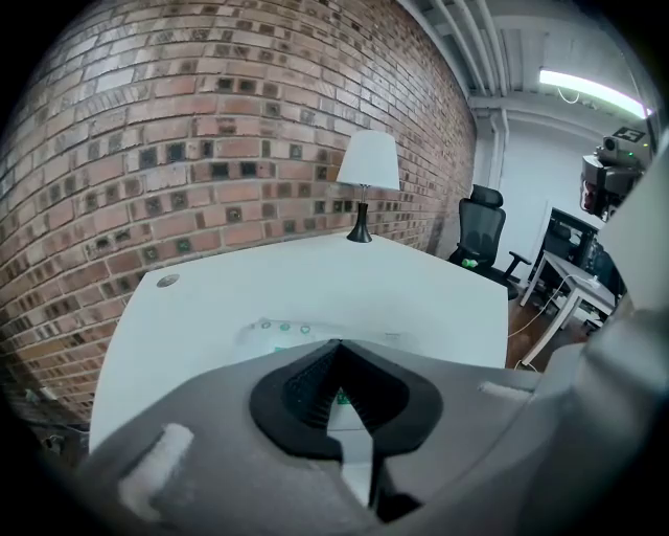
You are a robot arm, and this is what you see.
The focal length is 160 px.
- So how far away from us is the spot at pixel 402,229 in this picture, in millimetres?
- Around 976mm
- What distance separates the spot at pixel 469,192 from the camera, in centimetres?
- Around 200.8cm
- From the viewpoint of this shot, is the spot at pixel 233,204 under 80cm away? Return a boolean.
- True
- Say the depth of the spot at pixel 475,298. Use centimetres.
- Around 28.7cm
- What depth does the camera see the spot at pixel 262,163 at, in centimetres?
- Around 37.6cm
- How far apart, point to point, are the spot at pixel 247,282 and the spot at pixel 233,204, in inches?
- Around 9.3in
